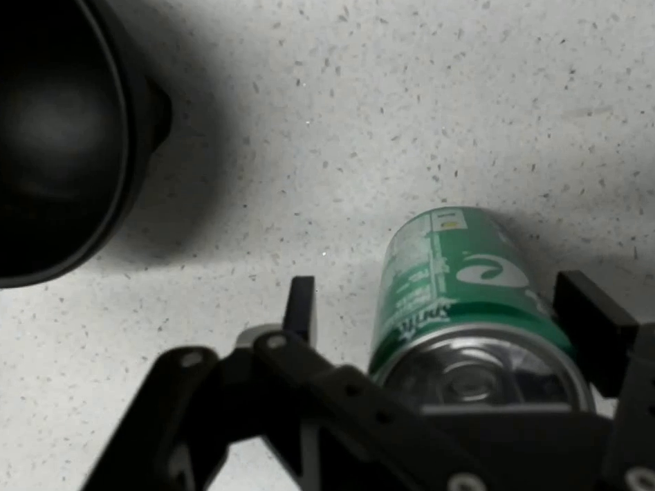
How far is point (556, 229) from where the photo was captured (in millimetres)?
211

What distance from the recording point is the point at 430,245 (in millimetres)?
177

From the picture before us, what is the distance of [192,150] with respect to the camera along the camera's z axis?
0.22m

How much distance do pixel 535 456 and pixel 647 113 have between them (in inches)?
6.41

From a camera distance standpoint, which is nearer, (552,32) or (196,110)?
(552,32)

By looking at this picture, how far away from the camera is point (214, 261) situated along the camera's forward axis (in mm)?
236

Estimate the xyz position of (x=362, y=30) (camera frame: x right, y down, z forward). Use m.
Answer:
(0.013, -0.083, 0.197)

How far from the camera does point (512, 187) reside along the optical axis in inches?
8.17

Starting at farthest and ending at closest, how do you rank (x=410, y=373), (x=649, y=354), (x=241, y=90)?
(x=241, y=90) → (x=410, y=373) → (x=649, y=354)

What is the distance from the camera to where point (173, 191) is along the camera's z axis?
22.7cm

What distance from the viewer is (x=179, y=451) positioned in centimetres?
8.9

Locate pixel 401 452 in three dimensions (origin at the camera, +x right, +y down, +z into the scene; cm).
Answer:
(1.1, 3.2, 7.7)

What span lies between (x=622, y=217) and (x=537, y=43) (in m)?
0.08

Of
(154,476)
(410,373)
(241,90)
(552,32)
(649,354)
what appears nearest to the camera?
(154,476)

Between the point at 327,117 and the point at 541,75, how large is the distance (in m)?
0.08

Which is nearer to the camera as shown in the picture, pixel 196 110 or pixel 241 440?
pixel 241 440

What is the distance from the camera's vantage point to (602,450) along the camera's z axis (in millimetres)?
86

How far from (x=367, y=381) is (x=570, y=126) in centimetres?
15.2

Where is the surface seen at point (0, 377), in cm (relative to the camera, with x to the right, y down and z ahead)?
(-17.0, 6.8, 26.7)

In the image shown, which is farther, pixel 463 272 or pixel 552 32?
pixel 552 32

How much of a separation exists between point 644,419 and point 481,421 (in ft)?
0.09

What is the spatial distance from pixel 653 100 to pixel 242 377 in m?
0.18

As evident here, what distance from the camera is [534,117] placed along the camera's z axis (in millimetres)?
198
